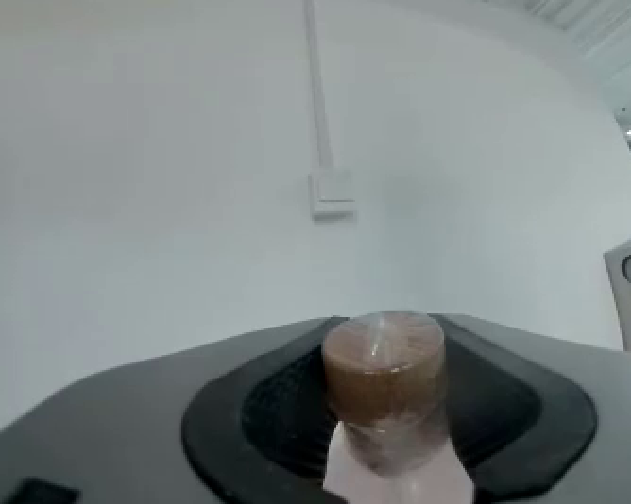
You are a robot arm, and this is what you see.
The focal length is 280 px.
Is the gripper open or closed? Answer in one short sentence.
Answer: It isn't clear from this photo whether the gripper is open or closed.
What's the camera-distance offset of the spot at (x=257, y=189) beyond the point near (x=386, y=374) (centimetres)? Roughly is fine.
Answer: About 46 cm
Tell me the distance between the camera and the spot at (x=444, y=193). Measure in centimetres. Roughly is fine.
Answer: About 64 cm
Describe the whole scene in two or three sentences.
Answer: A brown, rounded object with a clear, shiny covering is in front of a black, rounded part on a grey surface. Behind it is a plain pale wall with a switch-like white box and a strip running up from it. A ribbed, light-coloured ceiling shows in the top right corner.
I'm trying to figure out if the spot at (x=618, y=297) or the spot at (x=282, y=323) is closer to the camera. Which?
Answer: The spot at (x=282, y=323)
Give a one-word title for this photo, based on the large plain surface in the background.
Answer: Wall
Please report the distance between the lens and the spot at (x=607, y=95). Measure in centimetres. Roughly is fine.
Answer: About 196 cm
